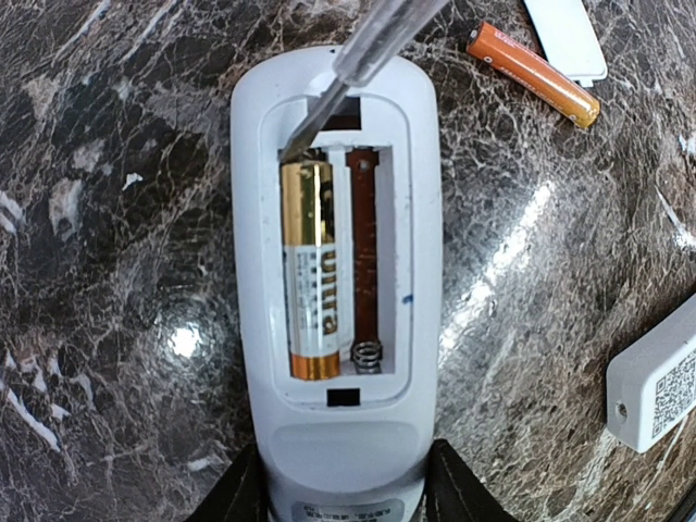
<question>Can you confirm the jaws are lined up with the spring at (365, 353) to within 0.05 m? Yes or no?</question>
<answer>yes</answer>
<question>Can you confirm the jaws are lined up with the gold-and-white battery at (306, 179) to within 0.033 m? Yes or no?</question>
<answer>no</answer>
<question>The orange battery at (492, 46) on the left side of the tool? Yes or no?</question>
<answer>no</answer>
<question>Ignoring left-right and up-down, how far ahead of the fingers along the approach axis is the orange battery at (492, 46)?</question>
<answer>around 3.4 cm</answer>
